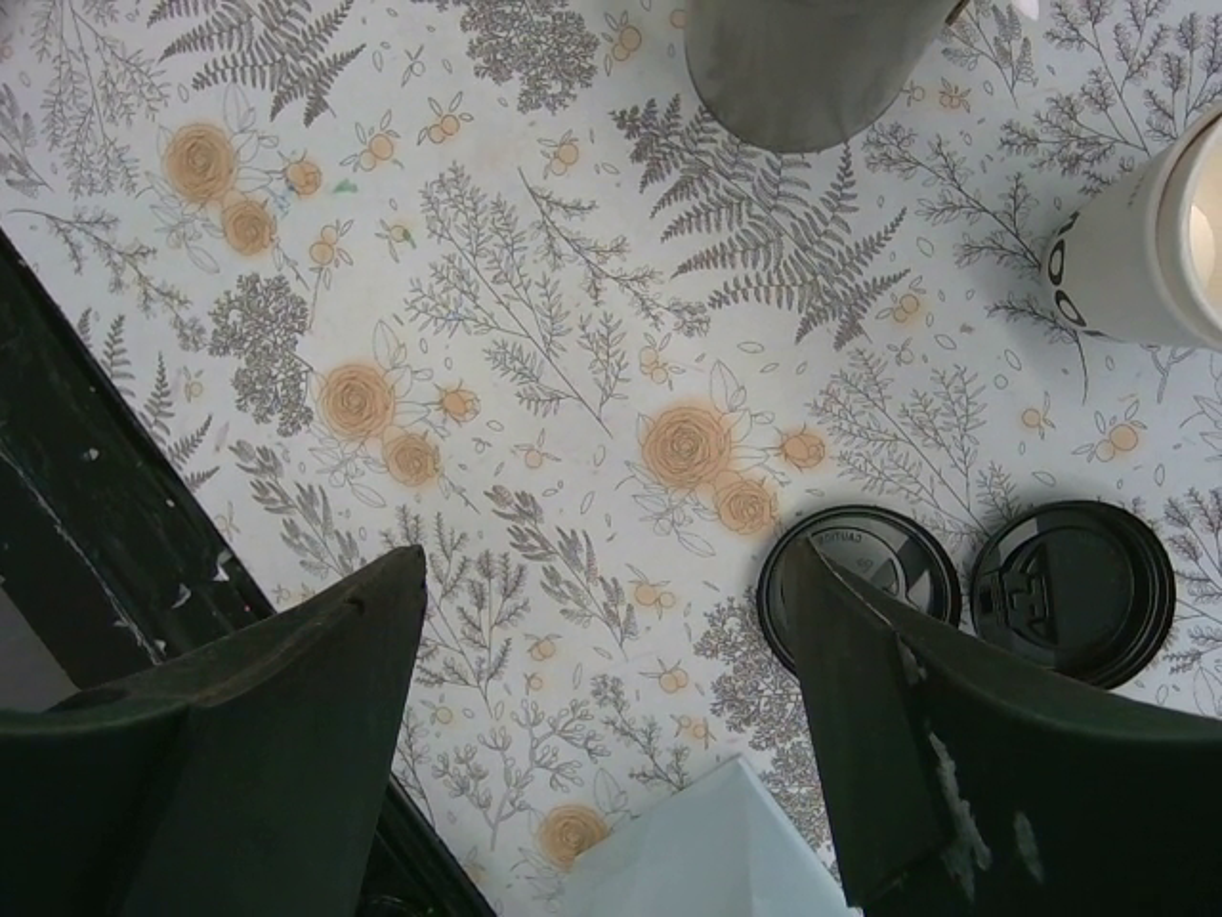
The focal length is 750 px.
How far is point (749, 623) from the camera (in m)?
0.378
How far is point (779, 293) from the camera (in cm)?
35.7
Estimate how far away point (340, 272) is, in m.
0.382
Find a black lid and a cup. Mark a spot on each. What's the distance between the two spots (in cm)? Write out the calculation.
Black lid: pixel (1075, 581), depth: about 35.0 cm
Cup: pixel (1121, 266), depth: about 26.0 cm
Gap across the image: about 13.1 cm
Depth gap = 35.0 - 26.0 = 9.0 cm
Distance = sqrt(gap across the image^2 + depth gap^2) = sqrt(13.1^2 + 9.0^2) = 15.9 cm
